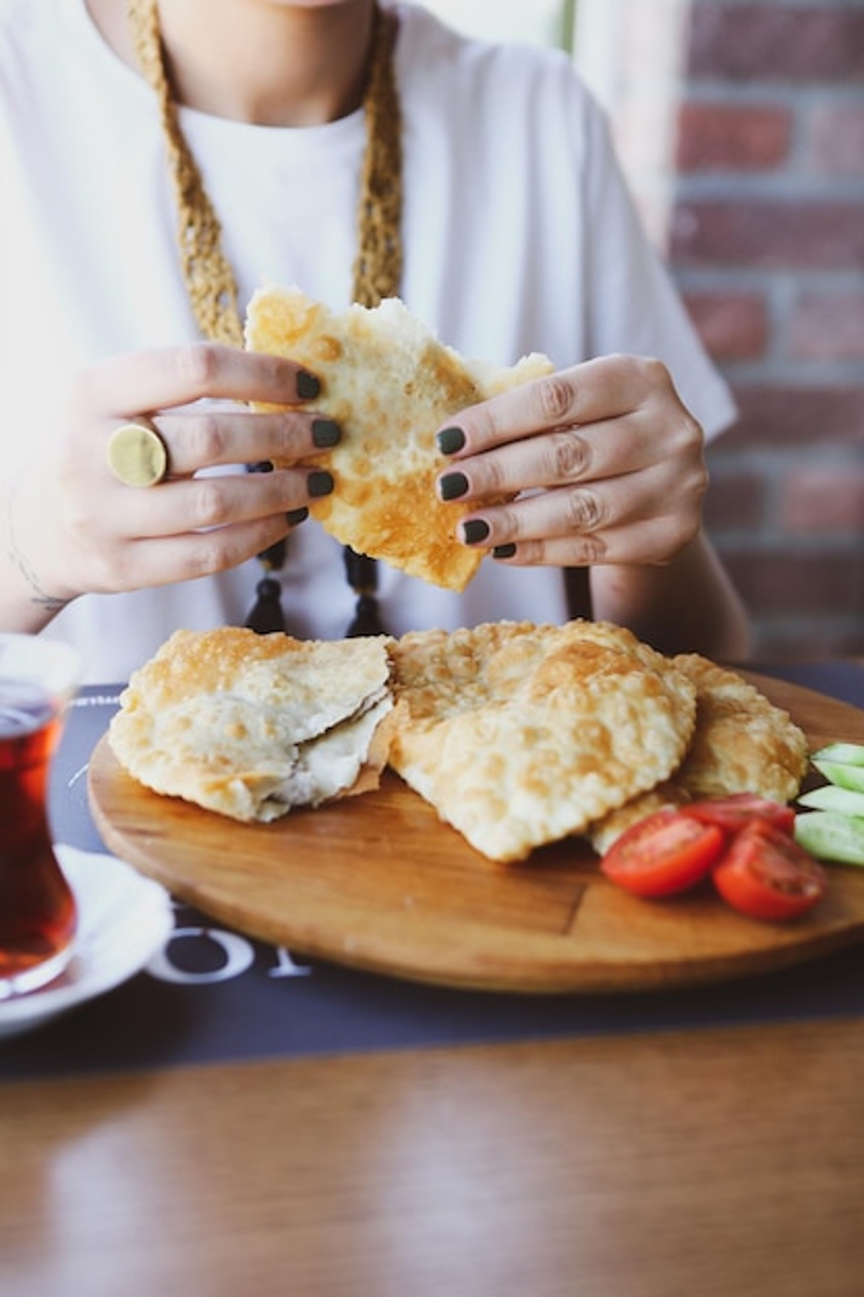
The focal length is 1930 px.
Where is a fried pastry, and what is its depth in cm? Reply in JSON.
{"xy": [535, 728], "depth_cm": 70.8}
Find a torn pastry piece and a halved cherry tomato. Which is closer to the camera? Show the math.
Torn pastry piece: at (384, 423), depth: about 78.1 cm
Halved cherry tomato: at (664, 854), depth: about 65.5 cm
Comparison: 65.5 < 78.1
Closer: halved cherry tomato
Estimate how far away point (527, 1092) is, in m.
0.600
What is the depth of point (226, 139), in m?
1.028
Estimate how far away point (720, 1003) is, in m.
0.641
